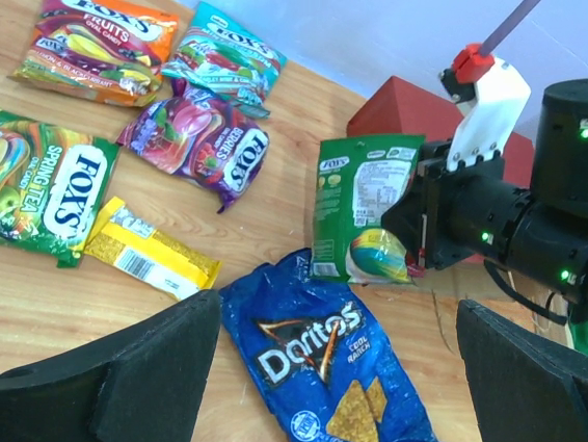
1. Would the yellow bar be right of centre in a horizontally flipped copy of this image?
yes
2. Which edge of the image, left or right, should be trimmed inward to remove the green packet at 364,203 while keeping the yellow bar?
right
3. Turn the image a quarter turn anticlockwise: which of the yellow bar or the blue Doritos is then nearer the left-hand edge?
the yellow bar
